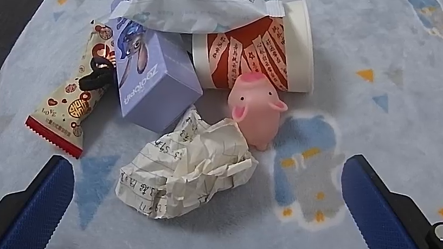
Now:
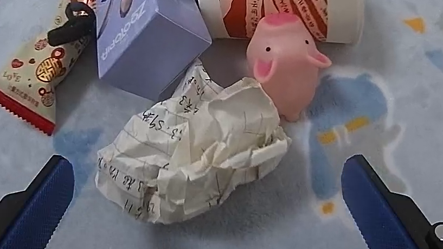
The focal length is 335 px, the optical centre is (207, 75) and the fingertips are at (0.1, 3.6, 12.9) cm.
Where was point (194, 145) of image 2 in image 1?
[190, 163]
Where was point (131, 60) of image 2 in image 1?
[146, 105]
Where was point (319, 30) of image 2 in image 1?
[281, 84]
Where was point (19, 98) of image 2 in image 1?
[54, 129]
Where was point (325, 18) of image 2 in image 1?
[285, 75]
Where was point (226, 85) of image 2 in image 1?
[212, 123]
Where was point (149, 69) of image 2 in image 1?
[158, 112]
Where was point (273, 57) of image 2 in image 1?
[245, 104]
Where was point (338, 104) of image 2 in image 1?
[297, 138]
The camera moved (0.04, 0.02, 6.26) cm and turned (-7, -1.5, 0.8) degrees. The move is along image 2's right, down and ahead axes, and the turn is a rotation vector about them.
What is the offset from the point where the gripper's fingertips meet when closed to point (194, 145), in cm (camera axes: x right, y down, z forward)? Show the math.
In image 1: (190, 163)
Lens distortion: small
Without the rotation = (190, 163) rotated by (7, 1.5, -0.8) degrees = (200, 121)
Disparity in y = 121 - 145 = -24 px
Pixels from centre = 121 - 75 = 46 px
Depth = (focal length * move down - pixels from centre * move ahead) / disparity = (335 * 0.02 - 46 * 6.26) / (-24) = (6.7 - 287.96) / (-24) = -281.26 / (-24) = 11.7 cm
Right of the camera = (x - centre x) * depth / focal length = (194 - 207) * 11.7 / 335 = -0.5 cm
Down from the camera = (y - centre y) * depth / focal length = (145 - 75) * 11.7 / 335 = 2.4 cm
From the fingertips = (right, down, depth) - fingertips = (-0.5, 2.4, 11.7) - (0.1, 3.6, 12.9) = (-0.6, -1.2, -1.2) cm
If I closed now, would that point be between the fingertips? maybe
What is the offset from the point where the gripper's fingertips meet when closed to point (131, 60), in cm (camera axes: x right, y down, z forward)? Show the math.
In image 1: (146, 105)
Lens distortion: small
Without the rotation = (146, 105) rotated by (7, 1.5, -0.8) degrees = (155, 65)
Disparity in x = 155 - 131 = 24 px
Pixels from centre = 155 - 207 = -52 px
Depth = (focal length * move right - pixels from centre * move ahead) / disparity = (335 * 0.04 - (-52) * 6.26) / 24 = (13.4 - (-325.52)) / 24 = 338.92 / 24 = 14.1 cm
Right of the camera = (x - centre x) * depth / focal length = (131 - 207) * 14.1 / 335 = -3.2 cm
Down from the camera = (y - centre y) * depth / focal length = (60 - 75) * 14.1 / 335 = -0.6 cm
From the fingertips = (right, down, depth) - fingertips = (-3.2, -0.6, 14.1) - (0.1, 3.6, 12.9) = (-3.3, -4.2, 1.2) cm
If I closed now, would that point be between the fingertips? no
